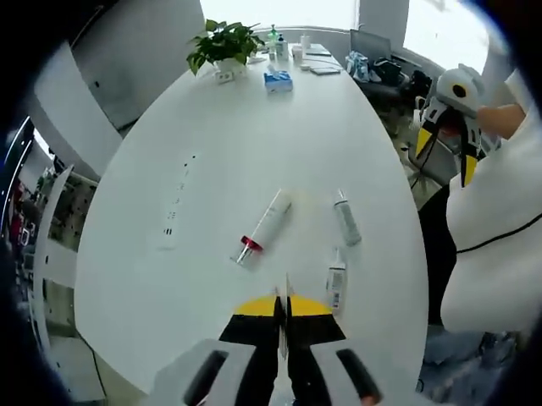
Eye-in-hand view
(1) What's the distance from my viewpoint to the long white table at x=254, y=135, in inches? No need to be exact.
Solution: Roughly 18 inches.
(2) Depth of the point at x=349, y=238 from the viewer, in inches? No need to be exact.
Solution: Roughly 12 inches.
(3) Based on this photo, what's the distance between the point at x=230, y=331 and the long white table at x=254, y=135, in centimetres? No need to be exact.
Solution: Roughly 49 centimetres.
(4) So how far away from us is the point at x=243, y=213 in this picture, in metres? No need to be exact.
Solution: Roughly 0.37 metres.
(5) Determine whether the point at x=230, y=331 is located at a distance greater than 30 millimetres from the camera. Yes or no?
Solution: Yes.
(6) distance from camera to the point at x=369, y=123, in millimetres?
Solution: Roughly 465 millimetres.
